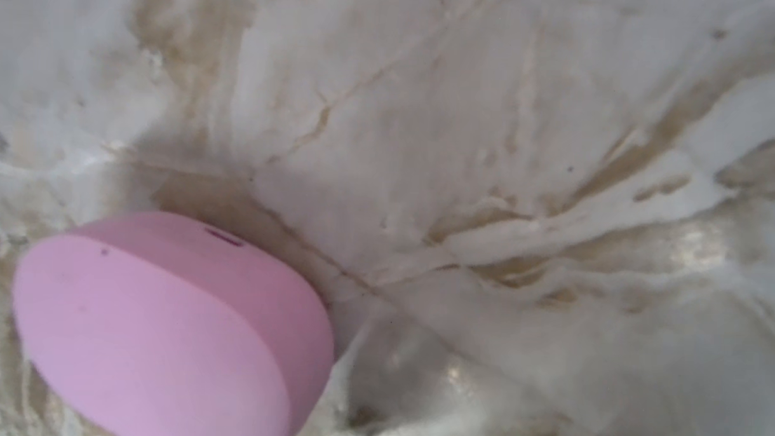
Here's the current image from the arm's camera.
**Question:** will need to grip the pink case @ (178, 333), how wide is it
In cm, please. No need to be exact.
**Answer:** About 6 centimetres.

